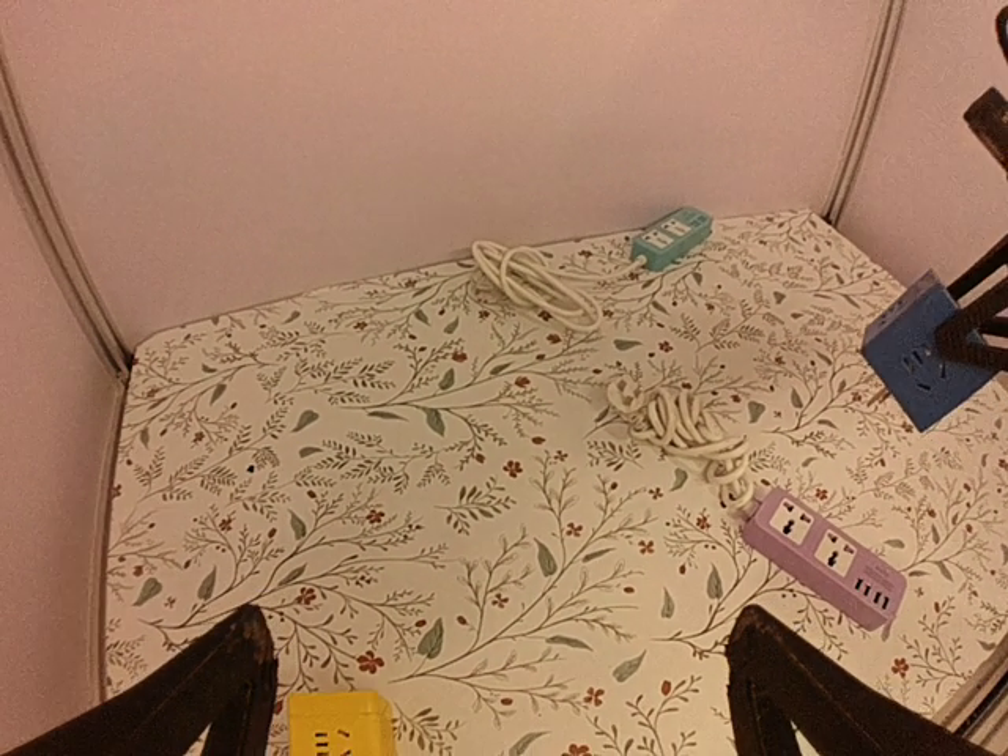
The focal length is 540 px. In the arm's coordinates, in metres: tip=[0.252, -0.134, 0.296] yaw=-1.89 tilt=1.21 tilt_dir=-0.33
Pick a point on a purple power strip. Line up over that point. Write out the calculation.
Purple power strip: pixel (785, 531)
Where the gripper would land: (487, 749)
Error right in the picture ≈ 0.244 m
Error up in the picture ≈ 0.148 m
Picture right, in the arm's axes = (cos(yaw), sin(yaw)) = (cos(-1.89), sin(-1.89)) = (-0.314, -0.949)
Picture up, in the arm's axes = (-sin(yaw), cos(yaw)) = (0.949, -0.314)
Move = error right × picture right + error up × picture up = 0.244 × (-0.314, -0.949) + 0.148 × (0.949, -0.314) = (0.064, -0.278) m
Target = tip + move = (0.252, -0.134) + (0.064, -0.278) = (0.316, -0.412) m
Length of the move = √(0.064² + (-0.278)²) = 0.285 m
Already lined up (within 0.02 m)? 0.285 ≥ 0.02, so no
